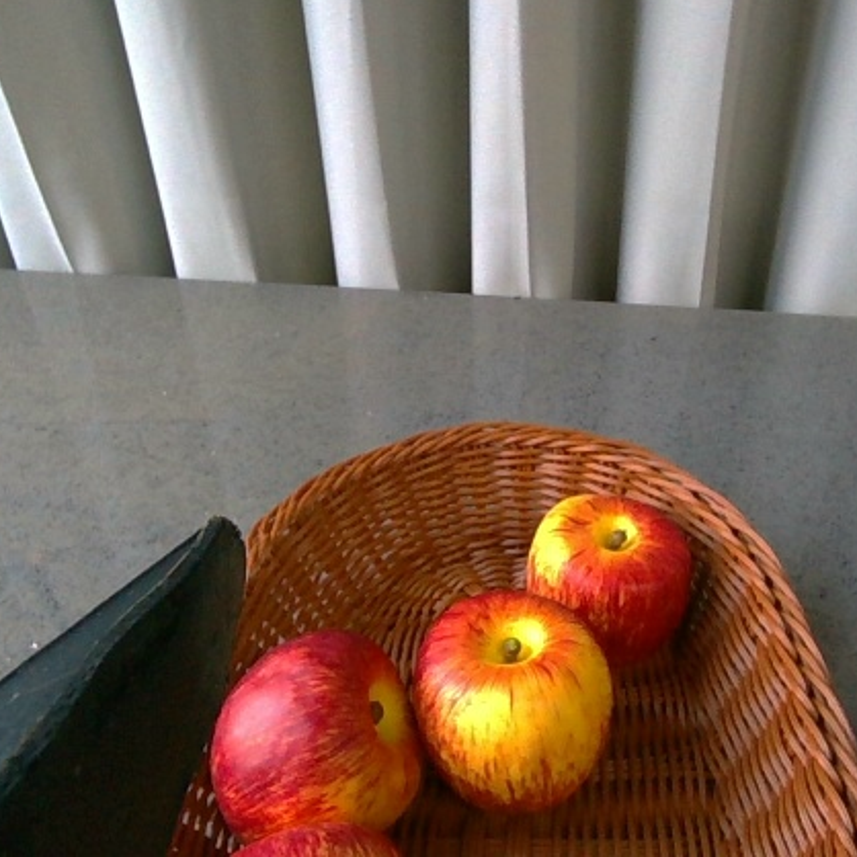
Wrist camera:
(1) Determine whether the red apple located at (609, 558) is within 10 centimeters of the end-effector fingertips. Answer in JSON.
Solution: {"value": false}
